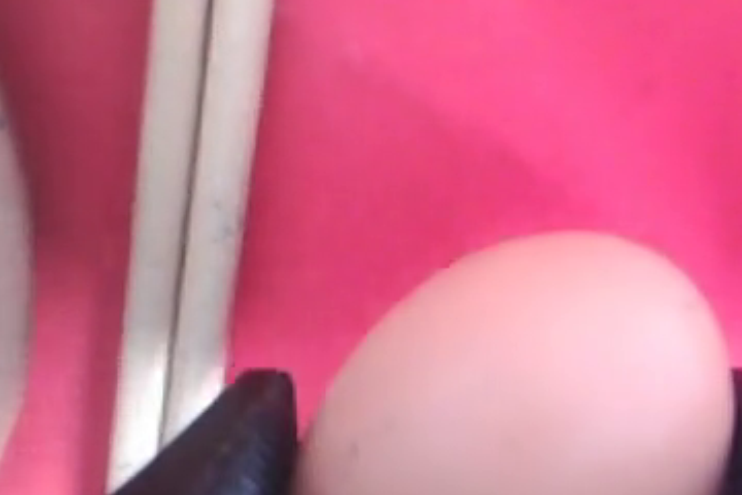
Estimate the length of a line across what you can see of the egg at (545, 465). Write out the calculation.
Actual span ≈ 4.4 cm
Edges: (297, 465), (724, 465)
Span in pixels = 724 - 297 = 427 px
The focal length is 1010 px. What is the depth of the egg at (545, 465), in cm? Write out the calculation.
Depth = focal length * actual span / span in pixels = 1010 * 4.4 / 427 = 10.4 cm
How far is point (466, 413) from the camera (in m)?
0.099
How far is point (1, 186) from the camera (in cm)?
11.9
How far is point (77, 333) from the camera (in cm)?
13.9
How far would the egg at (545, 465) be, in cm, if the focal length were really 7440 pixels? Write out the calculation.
Depth = focal length * actual span / span in pixels = 7440 * 4.4 / 427 = 76.7 cm
